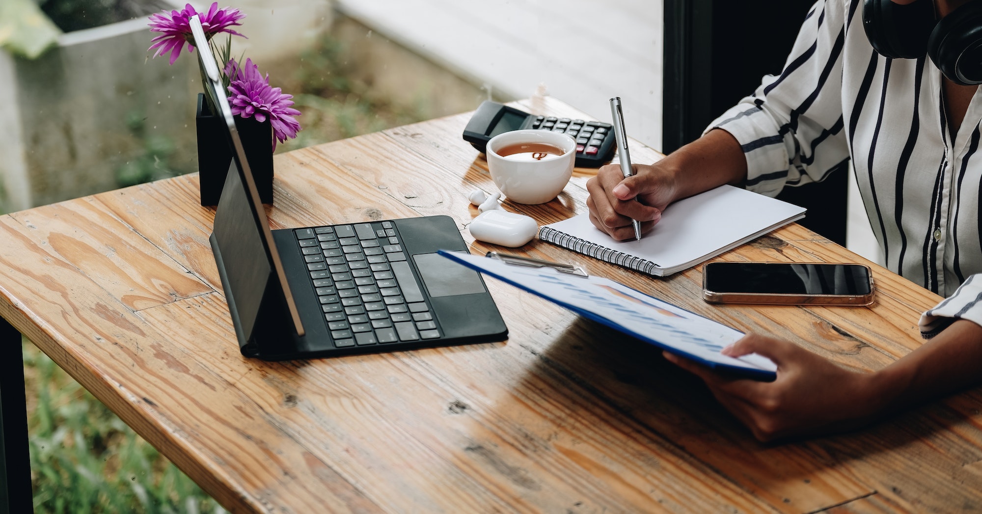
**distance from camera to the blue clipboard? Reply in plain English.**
Judging by eye, the blue clipboard is 0.97 metres from the camera.

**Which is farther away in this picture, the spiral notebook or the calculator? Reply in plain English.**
Given the spiral notebook and the calculator, the farther one from the lens is the calculator.

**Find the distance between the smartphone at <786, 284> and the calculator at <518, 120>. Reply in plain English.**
Between the smartphone at <786, 284> and the calculator at <518, 120>, the distance is 0.41 metres.

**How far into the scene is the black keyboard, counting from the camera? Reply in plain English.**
The distance from the camera to the black keyboard is 1.07 metres.

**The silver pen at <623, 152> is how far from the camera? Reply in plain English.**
The silver pen at <623, 152> is at a depth of 1.19 metres.

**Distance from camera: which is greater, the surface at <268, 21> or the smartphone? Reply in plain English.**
Of the surface at <268, 21> and the smartphone, the camera is farther from the surface at <268, 21>.

